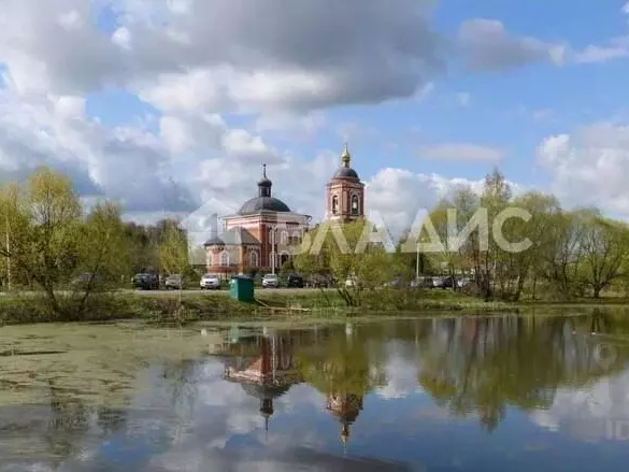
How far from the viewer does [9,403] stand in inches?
536

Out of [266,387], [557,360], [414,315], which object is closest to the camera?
[266,387]

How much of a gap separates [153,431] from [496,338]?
1879cm

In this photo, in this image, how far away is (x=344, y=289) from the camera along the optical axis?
43.4 metres

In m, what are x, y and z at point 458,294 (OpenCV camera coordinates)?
(10.40, 4.19, 52.63)

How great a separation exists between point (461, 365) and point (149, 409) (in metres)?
9.59

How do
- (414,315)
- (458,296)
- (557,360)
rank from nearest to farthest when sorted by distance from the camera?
(557,360) → (414,315) → (458,296)

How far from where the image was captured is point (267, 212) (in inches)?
3118

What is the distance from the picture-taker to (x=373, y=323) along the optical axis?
34648mm

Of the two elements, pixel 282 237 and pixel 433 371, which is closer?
pixel 433 371

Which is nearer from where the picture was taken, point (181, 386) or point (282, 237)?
point (181, 386)

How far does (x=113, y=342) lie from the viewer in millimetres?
24239

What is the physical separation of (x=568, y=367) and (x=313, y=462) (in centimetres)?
1131

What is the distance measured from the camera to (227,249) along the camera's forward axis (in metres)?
76.6

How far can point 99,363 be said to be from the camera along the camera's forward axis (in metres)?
18.9

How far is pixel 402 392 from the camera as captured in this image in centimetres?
1538

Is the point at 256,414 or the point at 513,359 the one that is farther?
the point at 513,359

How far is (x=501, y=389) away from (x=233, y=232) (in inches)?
2524

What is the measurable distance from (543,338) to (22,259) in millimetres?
22602

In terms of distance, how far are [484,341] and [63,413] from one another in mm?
17340

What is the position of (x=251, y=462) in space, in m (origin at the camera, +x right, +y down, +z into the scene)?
(-0.85, 3.06, 9.98)

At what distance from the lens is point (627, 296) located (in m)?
63.8

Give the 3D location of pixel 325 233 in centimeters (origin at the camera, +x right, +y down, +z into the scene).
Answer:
(67, -13, 4422)
